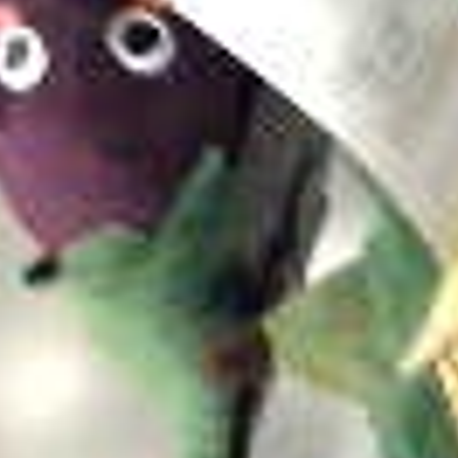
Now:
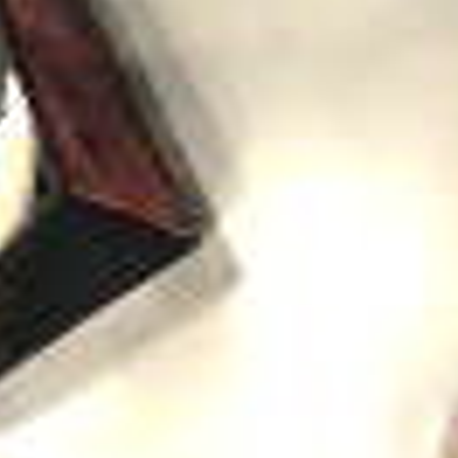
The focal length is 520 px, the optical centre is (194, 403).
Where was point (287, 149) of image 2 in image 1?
out of view
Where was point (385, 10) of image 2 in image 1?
out of view
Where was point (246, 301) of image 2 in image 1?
out of view
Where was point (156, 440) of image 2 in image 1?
out of view
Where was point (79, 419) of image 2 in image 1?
out of view
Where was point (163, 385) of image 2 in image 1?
out of view
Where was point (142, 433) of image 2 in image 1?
out of view
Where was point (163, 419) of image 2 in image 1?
out of view
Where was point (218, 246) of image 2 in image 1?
out of view
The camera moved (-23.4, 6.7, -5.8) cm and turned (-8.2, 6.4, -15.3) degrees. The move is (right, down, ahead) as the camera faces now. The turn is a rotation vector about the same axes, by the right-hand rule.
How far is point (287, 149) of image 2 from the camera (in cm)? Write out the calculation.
In image 1: out of view, so can't triangulate
Depth ~ 30.4 cm
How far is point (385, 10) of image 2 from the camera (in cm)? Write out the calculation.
In image 1: out of view, so can't triangulate
Depth ~ 26.4 cm
